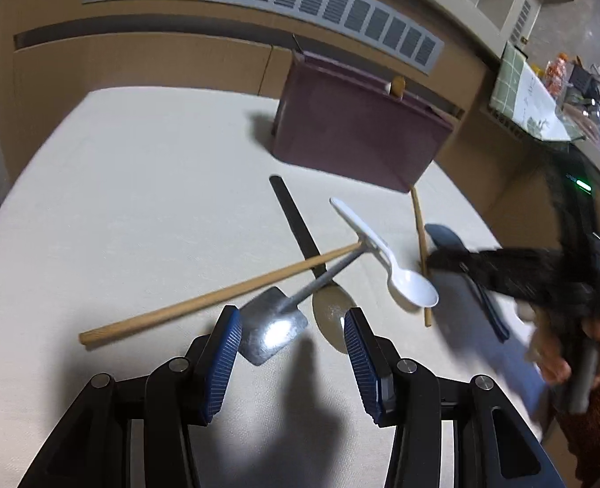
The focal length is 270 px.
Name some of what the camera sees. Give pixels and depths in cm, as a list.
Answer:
- white plastic spoon (413, 287): 21.1 cm
- purple utensil bin (357, 136): 25.2 cm
- black strip (297, 225): 21.3 cm
- small metal spatula (274, 325): 15.2 cm
- blue rice paddle (445, 236): 26.2 cm
- cream table (112, 207): 16.4 cm

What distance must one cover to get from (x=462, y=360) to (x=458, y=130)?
1.797 feet

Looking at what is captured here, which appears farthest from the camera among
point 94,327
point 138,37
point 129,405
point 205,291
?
point 138,37

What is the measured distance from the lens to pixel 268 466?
9.7 centimetres

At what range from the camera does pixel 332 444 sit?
114 millimetres

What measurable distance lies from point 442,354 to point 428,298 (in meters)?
0.051

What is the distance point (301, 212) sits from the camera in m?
0.226

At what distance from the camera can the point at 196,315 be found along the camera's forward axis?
0.458 ft

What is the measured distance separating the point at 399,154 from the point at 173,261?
24.4 centimetres

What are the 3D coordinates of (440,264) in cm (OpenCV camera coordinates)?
(12.0, 1.8, 21.2)

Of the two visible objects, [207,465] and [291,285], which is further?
[291,285]

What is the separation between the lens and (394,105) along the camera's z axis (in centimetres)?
22.5

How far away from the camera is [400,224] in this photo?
0.882ft

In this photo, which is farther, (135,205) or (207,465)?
(135,205)

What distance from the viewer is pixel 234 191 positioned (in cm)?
21.7

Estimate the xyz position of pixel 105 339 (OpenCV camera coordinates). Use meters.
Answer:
(-0.101, 0.050, 0.109)

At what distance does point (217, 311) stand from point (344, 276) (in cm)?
9.3

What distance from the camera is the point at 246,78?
1.166 feet
